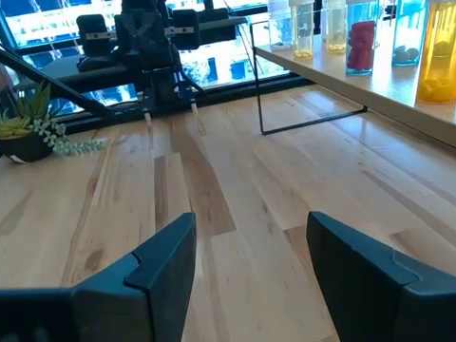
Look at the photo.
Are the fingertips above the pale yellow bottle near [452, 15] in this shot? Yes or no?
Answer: no
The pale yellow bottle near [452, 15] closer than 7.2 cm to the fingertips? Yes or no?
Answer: no
